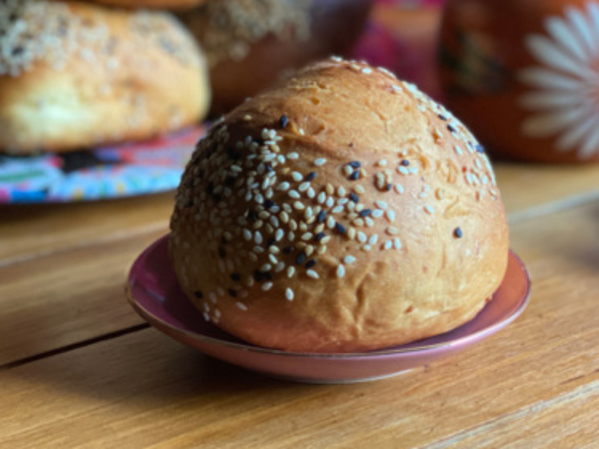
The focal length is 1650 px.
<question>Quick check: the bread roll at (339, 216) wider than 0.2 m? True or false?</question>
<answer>false</answer>
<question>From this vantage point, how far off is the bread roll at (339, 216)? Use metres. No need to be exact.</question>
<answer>That's 0.47 m.</answer>
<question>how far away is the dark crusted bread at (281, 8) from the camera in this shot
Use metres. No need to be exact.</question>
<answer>Approximately 0.68 m.</answer>
